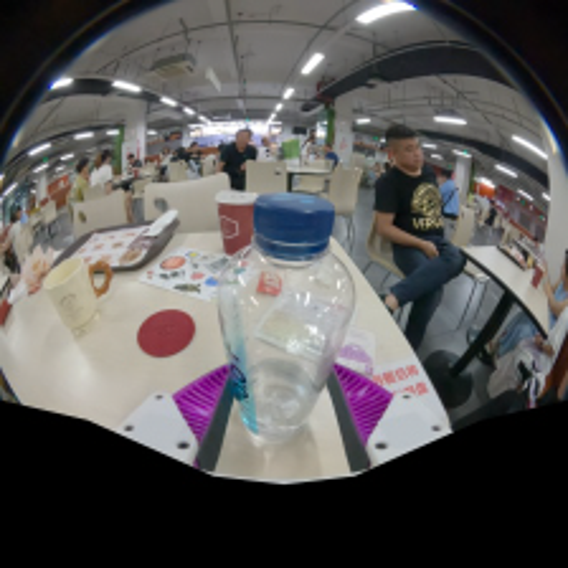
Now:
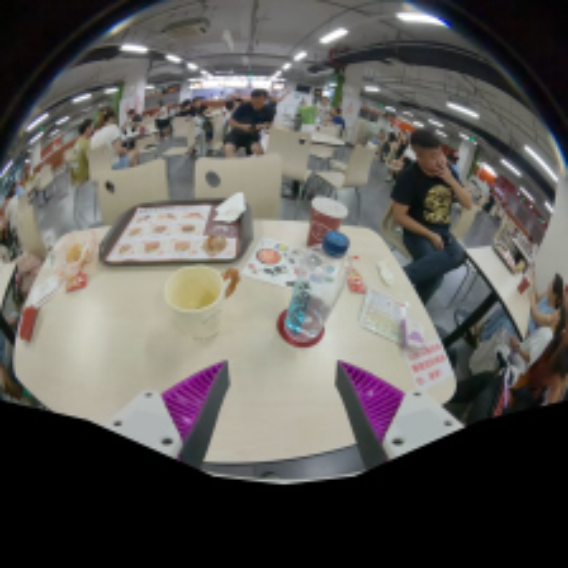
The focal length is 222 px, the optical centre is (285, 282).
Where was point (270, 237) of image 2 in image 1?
[187, 246]
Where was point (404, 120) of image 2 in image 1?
hidden
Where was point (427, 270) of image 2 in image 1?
[420, 283]
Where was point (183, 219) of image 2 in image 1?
[119, 238]
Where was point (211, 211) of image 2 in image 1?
[145, 230]
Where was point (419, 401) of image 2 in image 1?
on the gripper
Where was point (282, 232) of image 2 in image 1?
[203, 241]
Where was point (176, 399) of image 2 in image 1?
on the gripper
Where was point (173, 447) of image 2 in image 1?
on the gripper
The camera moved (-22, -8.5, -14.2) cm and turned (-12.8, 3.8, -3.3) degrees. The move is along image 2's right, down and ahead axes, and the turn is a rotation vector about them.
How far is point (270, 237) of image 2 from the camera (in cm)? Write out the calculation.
In image 1: (187, 246)
Lens distortion: too large to triangulate
Depth ~ 58.6 cm
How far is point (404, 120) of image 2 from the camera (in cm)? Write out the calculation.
In image 1: hidden, so can't triangulate
Depth ~ 469.7 cm
